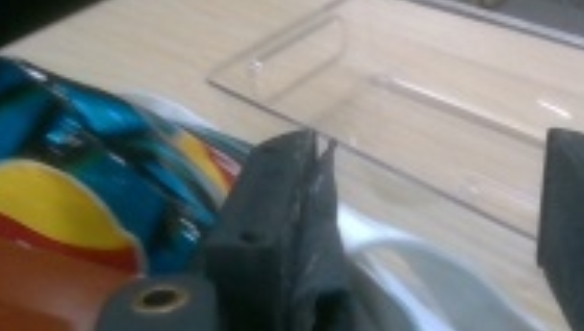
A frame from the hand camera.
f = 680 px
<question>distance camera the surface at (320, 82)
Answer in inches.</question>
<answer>20.2 inches</answer>
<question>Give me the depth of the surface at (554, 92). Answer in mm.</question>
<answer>463 millimetres</answer>
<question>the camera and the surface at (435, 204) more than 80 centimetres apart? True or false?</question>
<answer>false</answer>
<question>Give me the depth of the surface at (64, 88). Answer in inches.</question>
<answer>7.0 inches</answer>
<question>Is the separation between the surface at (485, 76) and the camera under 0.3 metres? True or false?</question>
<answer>false</answer>
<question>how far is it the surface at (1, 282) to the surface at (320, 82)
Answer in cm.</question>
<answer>38.7 centimetres</answer>
